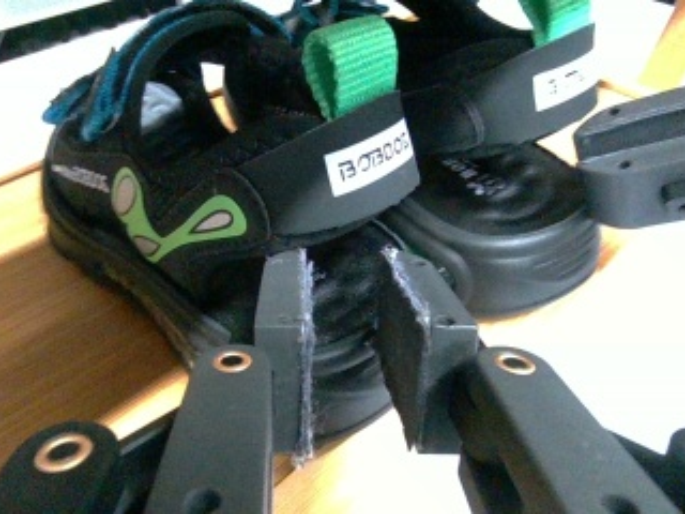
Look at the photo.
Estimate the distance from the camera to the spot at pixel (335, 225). ~103 mm
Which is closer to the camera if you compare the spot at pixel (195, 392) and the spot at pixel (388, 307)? the spot at pixel (195, 392)
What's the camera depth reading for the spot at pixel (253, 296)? ~123 mm
